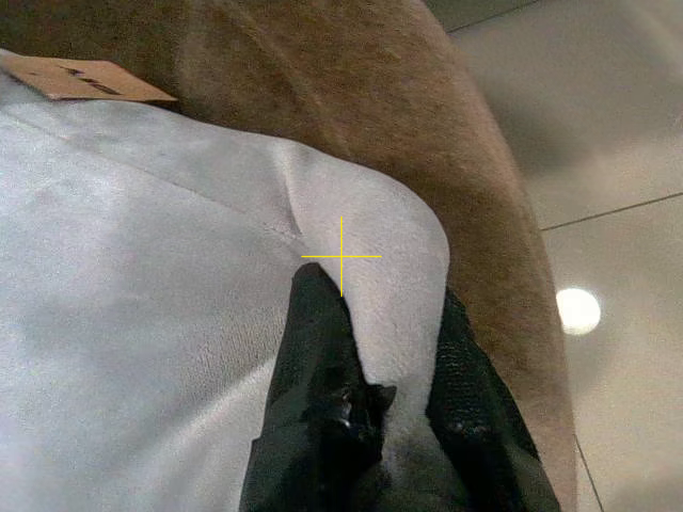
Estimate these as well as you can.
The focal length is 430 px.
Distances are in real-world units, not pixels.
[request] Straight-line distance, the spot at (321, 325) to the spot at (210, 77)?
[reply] 7.6 in
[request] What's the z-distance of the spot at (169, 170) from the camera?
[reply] 4.7 in
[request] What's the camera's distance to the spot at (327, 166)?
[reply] 3.8 in
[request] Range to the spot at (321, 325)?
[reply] 2.6 in
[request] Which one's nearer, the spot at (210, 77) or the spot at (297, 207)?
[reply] The spot at (297, 207)
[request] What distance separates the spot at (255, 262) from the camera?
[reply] 4.1 in
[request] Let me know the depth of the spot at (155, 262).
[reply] 4.2 in
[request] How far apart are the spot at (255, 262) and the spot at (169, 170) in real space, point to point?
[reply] 1.6 in
